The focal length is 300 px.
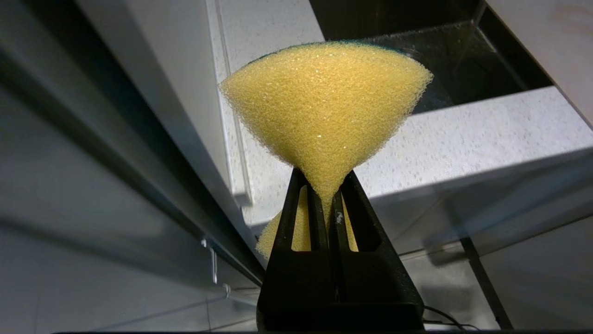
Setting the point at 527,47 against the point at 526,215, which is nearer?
the point at 527,47

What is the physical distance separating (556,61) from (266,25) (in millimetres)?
454

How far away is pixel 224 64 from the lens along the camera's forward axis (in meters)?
0.410

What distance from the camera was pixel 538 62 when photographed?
1.477 feet

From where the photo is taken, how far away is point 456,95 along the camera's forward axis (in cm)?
72.2

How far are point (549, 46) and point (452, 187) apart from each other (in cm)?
30.0

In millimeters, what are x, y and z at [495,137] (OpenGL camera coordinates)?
(258, 44, -392)

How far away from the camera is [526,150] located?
0.382 m

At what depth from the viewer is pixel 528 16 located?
1.683 ft

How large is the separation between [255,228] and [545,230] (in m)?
0.803

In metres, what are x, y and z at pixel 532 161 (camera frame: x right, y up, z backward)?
(0.298, 0.012, -0.381)

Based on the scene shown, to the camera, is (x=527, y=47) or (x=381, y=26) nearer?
(x=527, y=47)

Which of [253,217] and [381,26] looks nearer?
[253,217]

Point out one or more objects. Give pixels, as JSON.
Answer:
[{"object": "yellow sponge", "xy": [326, 106]}]

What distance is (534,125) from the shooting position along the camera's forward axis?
401 mm

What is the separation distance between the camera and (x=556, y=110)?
0.412 metres

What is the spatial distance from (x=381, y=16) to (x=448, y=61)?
20.7cm

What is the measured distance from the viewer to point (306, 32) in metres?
0.486
